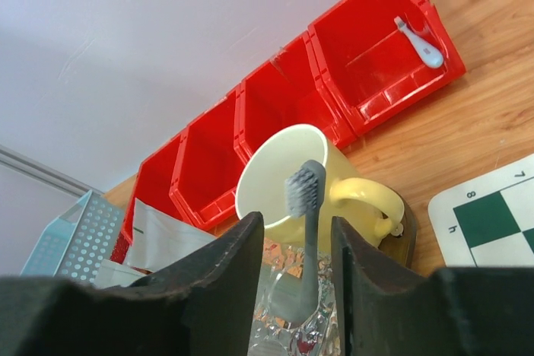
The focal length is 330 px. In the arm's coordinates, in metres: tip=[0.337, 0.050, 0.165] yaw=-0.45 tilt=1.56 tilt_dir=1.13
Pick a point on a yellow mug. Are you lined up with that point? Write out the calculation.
Yellow mug: pixel (358, 198)
Going straight down, the gripper lands at: (423, 307)
Gap right in the image ≈ 0.016 m, ignoring height (the point only appears left of the landing spot because of the viewpoint)
Gap up in the image ≈ 0.025 m
Image right, in the arm's axes = (cos(yaw), sin(yaw)) = (cos(-0.45), sin(-0.45)) = (0.900, -0.435)
Image up, in the arm's axes = (-sin(yaw), cos(yaw)) = (0.435, 0.900)
Move = gap right · image right + gap up · image up = 0.016 · (0.900, -0.435) + 0.025 · (0.435, 0.900) = (0.025, 0.016) m
New position = tip + move = (0.337, 0.050) + (0.025, 0.016) = (0.362, 0.066) m
Length of the move = √(0.025² + 0.016²) = 0.030 m
Lined up (within 0.02 m)? 0.030 ≥ 0.02, so no
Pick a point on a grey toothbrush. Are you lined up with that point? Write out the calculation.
Grey toothbrush: pixel (306, 182)
Going straight down, the gripper lands at: (423, 307)
Gap right in the image ≈ 0.024 m, ignoring height (the point only appears left of the landing spot because of the viewpoint)
Gap up in the image ≈ -0.005 m, ignoring height (the point only appears above the landing spot because of the viewpoint)
Image right, in the arm's axes = (cos(yaw), sin(yaw)) = (cos(-0.45), sin(-0.45)) = (0.900, -0.435)
Image up, in the arm's axes = (-sin(yaw), cos(yaw)) = (0.435, 0.900)
Move = gap right · image right + gap up · image up = 0.024 · (0.900, -0.435) + (-0.005) · (0.435, 0.900) = (0.019, -0.015) m
New position = tip + move = (0.337, 0.050) + (0.019, -0.015) = (0.356, 0.035) m
Length of the move = √(0.019² + (-0.015)²) = 0.024 m
Lined up (within 0.02 m)? 0.024 ≥ 0.02, so no
